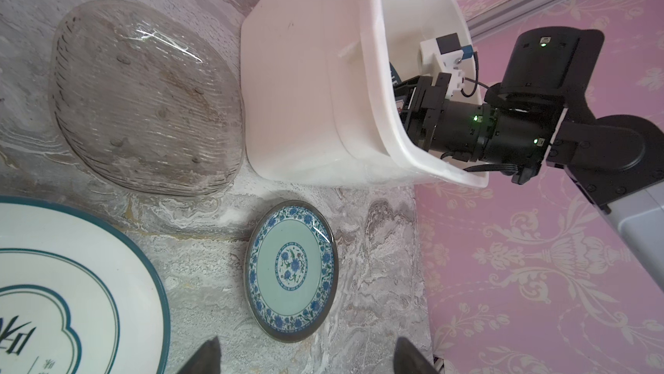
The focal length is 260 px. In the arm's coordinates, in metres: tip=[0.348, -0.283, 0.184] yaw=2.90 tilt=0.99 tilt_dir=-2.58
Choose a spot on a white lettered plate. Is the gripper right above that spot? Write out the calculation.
White lettered plate: at (40, 297)
Going straight down, the gripper lands at: (155, 302)
Error right in the image ~ -0.062 m
Error up in the image ~ 0.008 m
Image right, in the arm's axes = (cos(yaw), sin(yaw)) = (cos(2.90), sin(2.90)) = (-0.971, 0.239)
Image up, in the arm's axes = (-sin(yaw), cos(yaw)) = (-0.239, -0.971)
Move = error right * image right + error up * image up = -0.062 * (-0.971, 0.239) + 0.008 * (-0.239, -0.971) = (0.058, -0.023) m
Target = tip + move = (0.348, -0.283) + (0.058, -0.023) = (0.406, -0.306) m
Distance to move = sqrt(0.058**2 + (-0.023)**2) = 0.062 m
Lined up (within 0.02 m)? 0.062 >= 0.02, so no
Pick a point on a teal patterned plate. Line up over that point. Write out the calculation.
Teal patterned plate: at (291, 271)
Going straight down, the gripper lands at: (155, 302)
Error right in the image ~ 0.154 m
Error up in the image ~ 0.014 m
Image right, in the arm's axes = (cos(yaw), sin(yaw)) = (cos(2.90), sin(2.90)) = (-0.971, 0.239)
Image up, in the arm's axes = (-sin(yaw), cos(yaw)) = (-0.239, -0.971)
Move = error right * image right + error up * image up = 0.154 * (-0.971, 0.239) + 0.014 * (-0.239, -0.971) = (-0.153, 0.023) m
Target = tip + move = (0.348, -0.283) + (-0.153, 0.023) = (0.195, -0.260) m
Distance to move = sqrt((-0.153)**2 + 0.023**2) = 0.155 m
Already lined up (within 0.02 m)? 0.155 >= 0.02, so no
